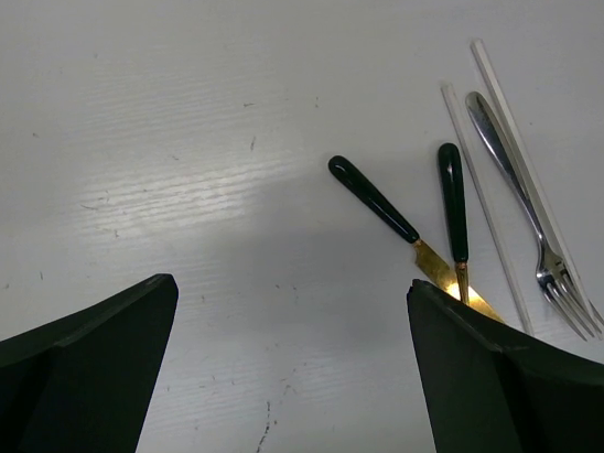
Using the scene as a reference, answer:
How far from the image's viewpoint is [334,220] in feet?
0.99

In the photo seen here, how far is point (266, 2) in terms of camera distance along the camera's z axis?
289 millimetres

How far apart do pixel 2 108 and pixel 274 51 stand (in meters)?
0.18

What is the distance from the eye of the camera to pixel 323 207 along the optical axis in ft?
0.98

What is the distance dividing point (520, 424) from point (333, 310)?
237 mm

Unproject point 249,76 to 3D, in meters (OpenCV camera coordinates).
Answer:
(-0.035, -0.100, 0.291)

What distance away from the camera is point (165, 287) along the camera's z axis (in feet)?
0.47

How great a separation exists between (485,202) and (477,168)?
2.5cm

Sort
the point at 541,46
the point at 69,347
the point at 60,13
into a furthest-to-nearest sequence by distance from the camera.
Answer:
the point at 541,46 → the point at 60,13 → the point at 69,347

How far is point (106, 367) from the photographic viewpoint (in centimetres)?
10.1

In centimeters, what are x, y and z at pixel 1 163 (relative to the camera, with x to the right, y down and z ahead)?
(-19.5, -4.1, 28.1)

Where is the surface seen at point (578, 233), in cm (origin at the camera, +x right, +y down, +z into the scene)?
(20.5, 0.5, 31.7)

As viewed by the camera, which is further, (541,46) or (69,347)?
(541,46)

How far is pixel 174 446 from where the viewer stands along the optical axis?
30.2 centimetres

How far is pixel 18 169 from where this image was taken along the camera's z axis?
0.927 ft

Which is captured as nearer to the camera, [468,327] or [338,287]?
[468,327]

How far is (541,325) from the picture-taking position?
319 millimetres

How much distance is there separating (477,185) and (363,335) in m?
0.13

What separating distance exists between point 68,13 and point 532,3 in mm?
313

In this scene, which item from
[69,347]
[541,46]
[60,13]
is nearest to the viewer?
[69,347]

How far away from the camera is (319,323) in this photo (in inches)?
12.00

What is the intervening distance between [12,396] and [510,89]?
13.03 inches

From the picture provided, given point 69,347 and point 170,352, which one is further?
point 170,352
